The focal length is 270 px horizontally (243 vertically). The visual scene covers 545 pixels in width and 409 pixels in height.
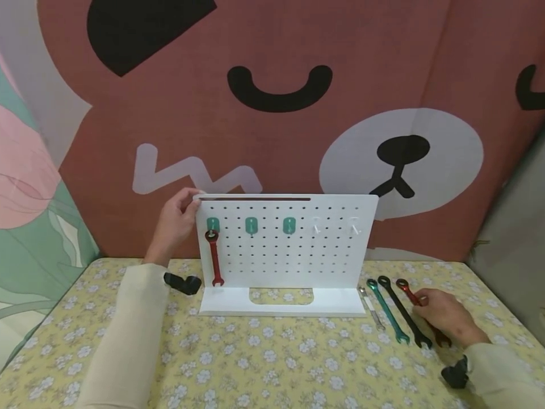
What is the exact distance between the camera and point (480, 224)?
0.697m

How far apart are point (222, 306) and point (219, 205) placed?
0.840 ft

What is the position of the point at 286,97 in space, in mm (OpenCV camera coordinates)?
(25, -218, 496)

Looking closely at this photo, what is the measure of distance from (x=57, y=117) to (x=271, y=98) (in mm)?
430

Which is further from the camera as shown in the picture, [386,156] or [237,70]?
[386,156]

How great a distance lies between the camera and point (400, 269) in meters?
0.713

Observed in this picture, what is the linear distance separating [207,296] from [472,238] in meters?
0.686

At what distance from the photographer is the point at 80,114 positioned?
19.98 inches

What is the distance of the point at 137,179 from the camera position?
1.947ft

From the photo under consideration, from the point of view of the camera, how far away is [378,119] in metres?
0.528

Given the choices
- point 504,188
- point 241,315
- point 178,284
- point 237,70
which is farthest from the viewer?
point 504,188

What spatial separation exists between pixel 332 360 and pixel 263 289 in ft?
0.705

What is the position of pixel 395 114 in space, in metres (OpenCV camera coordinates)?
(0.233, -0.190, 0.522)

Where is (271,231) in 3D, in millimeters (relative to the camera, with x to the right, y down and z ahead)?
(-4, 62, 562)

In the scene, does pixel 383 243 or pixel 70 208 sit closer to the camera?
pixel 70 208

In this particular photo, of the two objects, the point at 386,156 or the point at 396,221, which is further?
the point at 396,221

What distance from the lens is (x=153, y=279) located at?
379 millimetres

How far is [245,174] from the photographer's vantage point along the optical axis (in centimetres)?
58.1

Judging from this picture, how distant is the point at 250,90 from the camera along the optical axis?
19.12 inches

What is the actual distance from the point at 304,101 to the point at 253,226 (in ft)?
0.936

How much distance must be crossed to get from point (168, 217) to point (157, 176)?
0.601ft

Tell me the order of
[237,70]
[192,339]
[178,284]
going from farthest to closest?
[192,339] → [237,70] → [178,284]

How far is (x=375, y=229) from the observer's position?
2.368 ft
